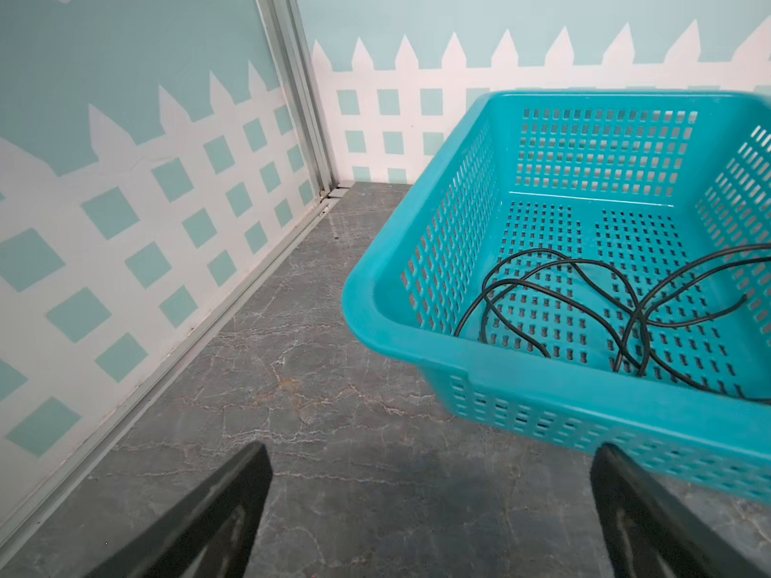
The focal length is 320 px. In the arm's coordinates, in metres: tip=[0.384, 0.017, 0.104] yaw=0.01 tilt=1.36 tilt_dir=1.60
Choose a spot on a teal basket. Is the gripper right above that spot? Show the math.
Teal basket: pixel (639, 181)
Spot straight below the gripper: (438, 561)
Gap right in the image ≈ 0.230 m
Gap up in the image ≈ 0.292 m
Image right, in the arm's axes = (cos(yaw), sin(yaw)) = (cos(0.01), sin(0.01)) = (1.000, 0.010)
Image up, in the arm's axes = (-sin(yaw), cos(yaw)) = (-0.010, 1.000)
Move = gap right · image right + gap up · image up = 0.230 · (1.000, 0.010) + 0.292 · (-0.010, 1.000) = (0.227, 0.294) m
Target = tip + move = (0.384, 0.017) + (0.227, 0.294) = (0.611, 0.311) m
Length of the move = √(0.227² + 0.294²) = 0.371 m
Lined up (within 0.02 m)? 0.371 ≥ 0.02, so no
